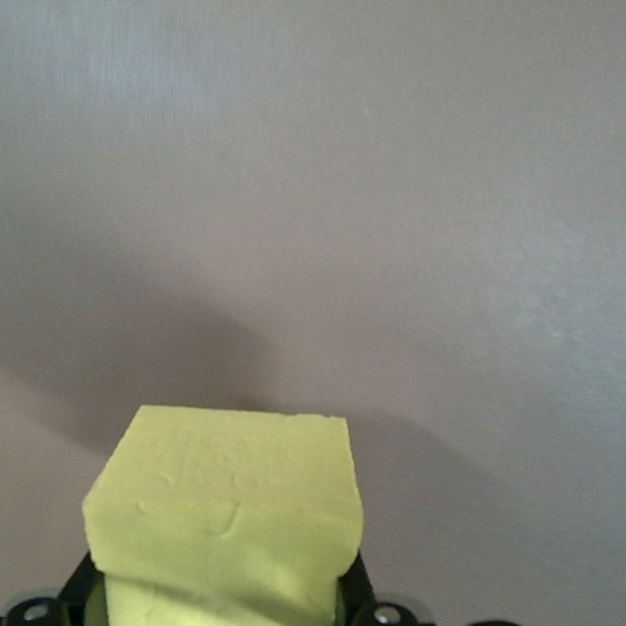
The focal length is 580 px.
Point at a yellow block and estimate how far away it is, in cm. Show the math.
Position in the image: (223, 515)
Edge pixels: (94, 559), (352, 559)
Size in pixels = 352 − 94 = 258 px
Real size ≈ 5.9 cm
Depth = focal length × real size ÷ size in pixels = 580 × 5.9 ÷ 258 = 13.3 cm
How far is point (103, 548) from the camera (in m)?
0.130
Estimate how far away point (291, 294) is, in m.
0.227
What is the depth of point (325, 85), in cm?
20.4
